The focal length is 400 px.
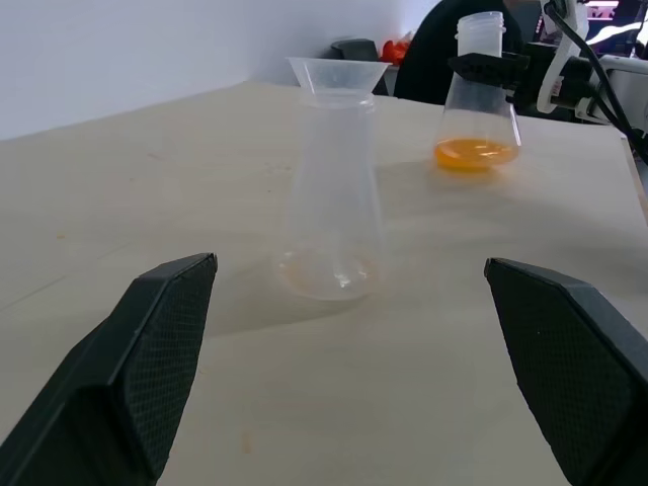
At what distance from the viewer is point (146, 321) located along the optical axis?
0.064m

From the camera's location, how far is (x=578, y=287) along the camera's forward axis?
7.4 cm

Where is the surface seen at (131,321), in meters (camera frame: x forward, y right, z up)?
(0.064, -0.031, -0.012)

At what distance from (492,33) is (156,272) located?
406 millimetres

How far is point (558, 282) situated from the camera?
75 millimetres

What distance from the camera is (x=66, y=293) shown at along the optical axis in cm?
26.7

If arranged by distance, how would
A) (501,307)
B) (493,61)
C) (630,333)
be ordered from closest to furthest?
(630,333) < (501,307) < (493,61)

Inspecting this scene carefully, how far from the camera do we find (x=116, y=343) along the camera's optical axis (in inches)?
2.38

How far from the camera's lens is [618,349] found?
6.0 cm

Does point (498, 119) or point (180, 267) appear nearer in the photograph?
point (180, 267)

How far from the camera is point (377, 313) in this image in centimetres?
24.6

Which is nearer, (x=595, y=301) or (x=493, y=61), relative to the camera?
(x=595, y=301)

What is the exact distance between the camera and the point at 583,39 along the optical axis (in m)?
0.313

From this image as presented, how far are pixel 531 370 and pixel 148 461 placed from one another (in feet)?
0.240

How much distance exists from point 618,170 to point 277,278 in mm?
442

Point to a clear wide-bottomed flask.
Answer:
(477, 96)

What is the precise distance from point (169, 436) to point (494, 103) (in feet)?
1.385

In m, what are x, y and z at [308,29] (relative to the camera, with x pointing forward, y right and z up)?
(0.922, -0.037, 0.501)
